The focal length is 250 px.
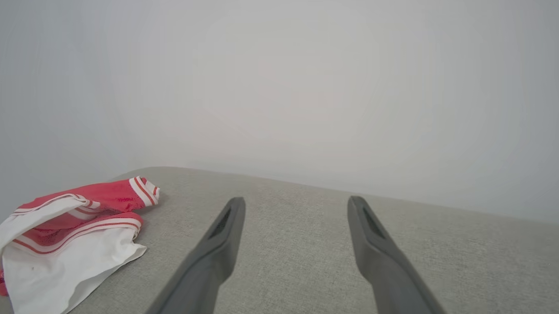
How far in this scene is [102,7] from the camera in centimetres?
61.1

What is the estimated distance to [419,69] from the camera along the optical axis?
0.404 m

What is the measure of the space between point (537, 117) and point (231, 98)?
55.5 cm

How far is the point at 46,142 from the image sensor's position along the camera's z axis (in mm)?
814

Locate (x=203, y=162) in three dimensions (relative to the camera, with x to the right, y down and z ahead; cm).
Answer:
(-21.1, 1.6, 71.1)

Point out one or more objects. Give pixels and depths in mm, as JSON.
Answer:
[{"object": "garment", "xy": [65, 232], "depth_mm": 321}]

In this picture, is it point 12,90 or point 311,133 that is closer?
point 311,133

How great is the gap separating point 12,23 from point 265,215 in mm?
940

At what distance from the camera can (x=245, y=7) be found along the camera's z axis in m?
0.470

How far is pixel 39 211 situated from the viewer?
1.014 ft

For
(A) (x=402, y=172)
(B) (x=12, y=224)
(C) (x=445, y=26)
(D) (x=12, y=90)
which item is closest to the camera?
(B) (x=12, y=224)

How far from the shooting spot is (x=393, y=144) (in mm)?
477

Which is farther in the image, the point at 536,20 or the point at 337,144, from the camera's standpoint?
the point at 337,144

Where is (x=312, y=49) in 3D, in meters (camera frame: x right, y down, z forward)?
(0.059, -0.194, 0.456)

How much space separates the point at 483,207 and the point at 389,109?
0.256m

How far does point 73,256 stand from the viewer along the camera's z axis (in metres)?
0.298

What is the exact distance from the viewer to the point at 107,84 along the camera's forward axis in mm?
736

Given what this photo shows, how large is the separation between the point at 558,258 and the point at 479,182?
0.230 meters
